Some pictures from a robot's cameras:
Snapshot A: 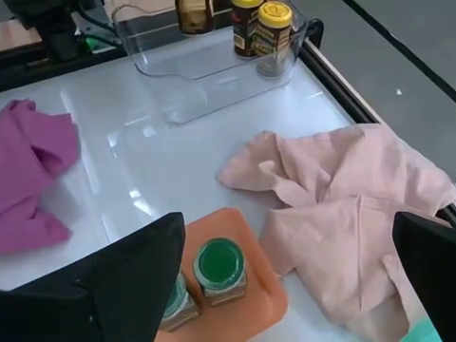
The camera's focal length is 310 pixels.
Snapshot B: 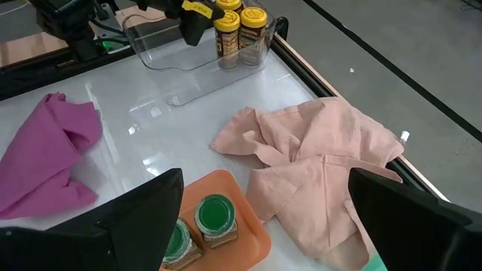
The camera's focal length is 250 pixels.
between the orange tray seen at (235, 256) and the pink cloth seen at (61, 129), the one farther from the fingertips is the pink cloth.
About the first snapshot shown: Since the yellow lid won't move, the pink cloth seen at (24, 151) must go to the right in the image to meet it.
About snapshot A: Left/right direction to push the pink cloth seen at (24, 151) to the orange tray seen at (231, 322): right.
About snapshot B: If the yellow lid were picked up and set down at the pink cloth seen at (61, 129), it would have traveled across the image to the left.
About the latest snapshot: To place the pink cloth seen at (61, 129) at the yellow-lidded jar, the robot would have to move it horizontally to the right in the image.
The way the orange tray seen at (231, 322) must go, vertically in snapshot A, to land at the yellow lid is up.
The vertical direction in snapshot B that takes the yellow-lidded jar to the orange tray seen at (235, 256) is down.
